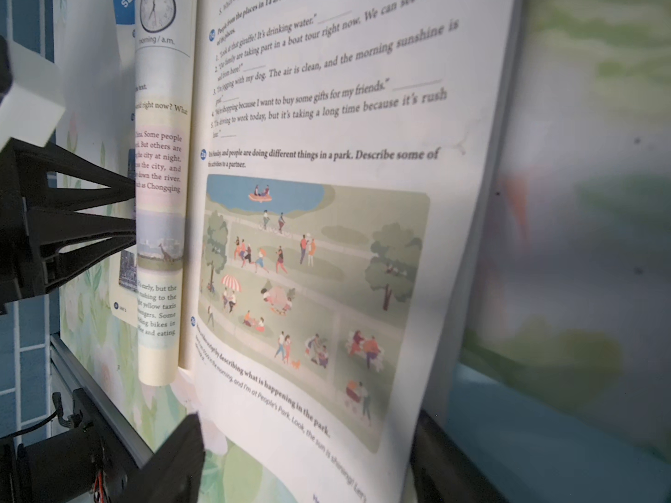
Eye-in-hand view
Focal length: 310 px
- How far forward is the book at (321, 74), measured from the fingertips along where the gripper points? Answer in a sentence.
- Counting only the direction the gripper points, the book at (321, 74) is ahead of the jaw tips by 2.8 inches.
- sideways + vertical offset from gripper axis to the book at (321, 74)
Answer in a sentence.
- Aligning the claw with the book at (321, 74) in gripper coordinates takes 0.4 inches right and 3.5 inches up.
